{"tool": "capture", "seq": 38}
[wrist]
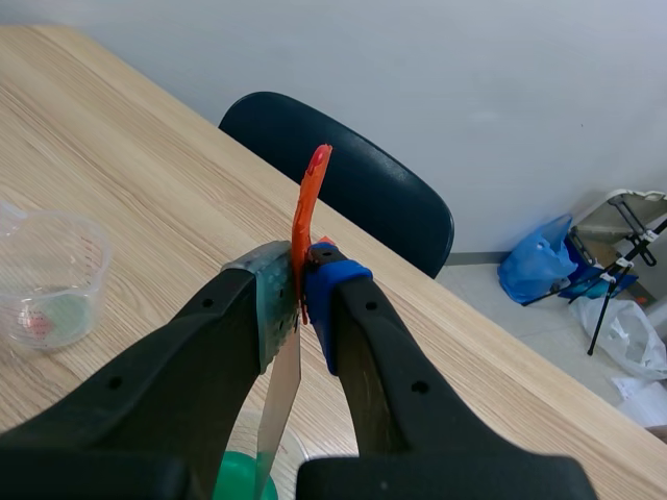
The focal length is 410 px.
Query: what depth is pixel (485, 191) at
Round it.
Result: 5 feet
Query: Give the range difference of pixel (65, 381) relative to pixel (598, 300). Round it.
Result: -5 feet
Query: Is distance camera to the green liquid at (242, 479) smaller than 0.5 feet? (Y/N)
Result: N
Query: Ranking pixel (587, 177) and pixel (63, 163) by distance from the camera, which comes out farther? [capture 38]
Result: pixel (587, 177)
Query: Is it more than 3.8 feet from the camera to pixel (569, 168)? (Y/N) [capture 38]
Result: Y
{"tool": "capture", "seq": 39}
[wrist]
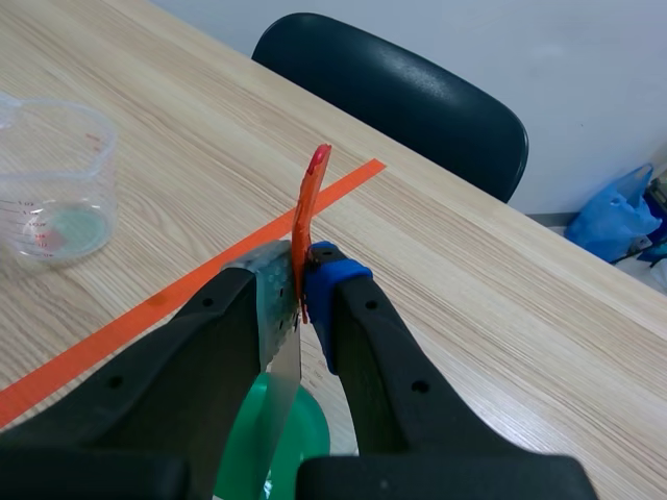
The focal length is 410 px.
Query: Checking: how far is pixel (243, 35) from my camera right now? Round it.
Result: 3 feet
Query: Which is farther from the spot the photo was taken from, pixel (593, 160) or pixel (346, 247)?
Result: pixel (593, 160)
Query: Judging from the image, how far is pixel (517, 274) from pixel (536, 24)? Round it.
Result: 3 feet
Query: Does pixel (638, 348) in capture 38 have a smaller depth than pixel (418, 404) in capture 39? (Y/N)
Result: N
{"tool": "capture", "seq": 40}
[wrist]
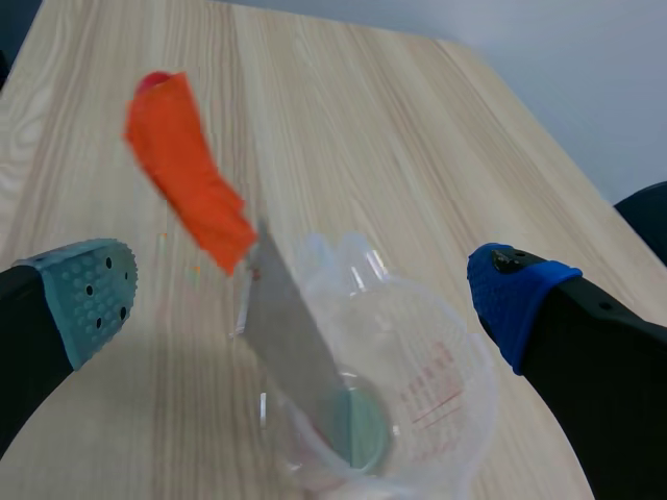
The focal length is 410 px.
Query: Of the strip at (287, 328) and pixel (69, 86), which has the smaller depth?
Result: the strip at (287, 328)
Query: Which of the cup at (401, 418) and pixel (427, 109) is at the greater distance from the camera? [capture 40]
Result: pixel (427, 109)
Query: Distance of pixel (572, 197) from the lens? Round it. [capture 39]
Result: 5 feet
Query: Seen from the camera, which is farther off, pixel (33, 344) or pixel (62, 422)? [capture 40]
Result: pixel (62, 422)
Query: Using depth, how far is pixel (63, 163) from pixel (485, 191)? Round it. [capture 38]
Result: 4 feet
